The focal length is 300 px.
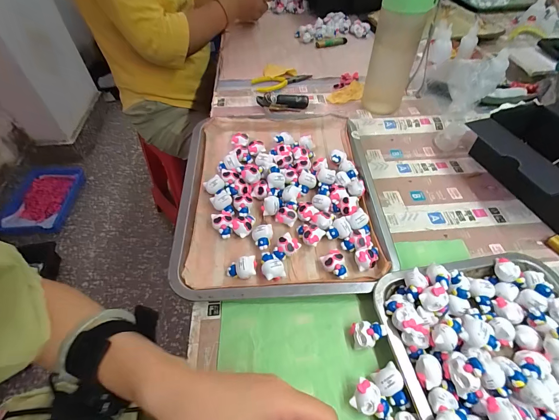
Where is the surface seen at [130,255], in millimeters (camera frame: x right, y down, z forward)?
(-646, 197, 1284)

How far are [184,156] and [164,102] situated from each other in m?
0.160

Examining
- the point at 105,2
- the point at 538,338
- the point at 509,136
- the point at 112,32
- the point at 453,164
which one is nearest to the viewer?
the point at 538,338

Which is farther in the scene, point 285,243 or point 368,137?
point 368,137

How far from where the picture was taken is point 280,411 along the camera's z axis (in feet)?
0.608

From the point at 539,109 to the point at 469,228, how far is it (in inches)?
9.65

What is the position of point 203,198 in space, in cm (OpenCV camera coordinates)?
(-10.7, -1.6, 41.5)

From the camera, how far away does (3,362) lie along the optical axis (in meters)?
0.220

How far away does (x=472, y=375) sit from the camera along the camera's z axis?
0.242m

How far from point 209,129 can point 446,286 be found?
40.3 cm

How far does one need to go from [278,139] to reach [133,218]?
1188mm

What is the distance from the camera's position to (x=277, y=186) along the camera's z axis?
0.409 meters

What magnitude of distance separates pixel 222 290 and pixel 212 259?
52 millimetres

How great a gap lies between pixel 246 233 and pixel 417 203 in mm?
249

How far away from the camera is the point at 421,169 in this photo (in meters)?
0.473

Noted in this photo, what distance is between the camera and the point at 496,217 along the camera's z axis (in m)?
0.409

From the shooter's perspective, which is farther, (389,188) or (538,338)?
(389,188)

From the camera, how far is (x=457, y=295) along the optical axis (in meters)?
0.307

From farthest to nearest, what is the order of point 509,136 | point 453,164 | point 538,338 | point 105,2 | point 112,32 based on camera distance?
point 112,32 > point 105,2 > point 453,164 > point 509,136 > point 538,338

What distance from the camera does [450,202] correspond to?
427 millimetres

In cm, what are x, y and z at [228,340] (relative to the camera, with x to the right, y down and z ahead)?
(-5.2, 13.3, 30.3)

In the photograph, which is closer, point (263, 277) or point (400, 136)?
point (263, 277)

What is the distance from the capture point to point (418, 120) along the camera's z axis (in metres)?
0.522
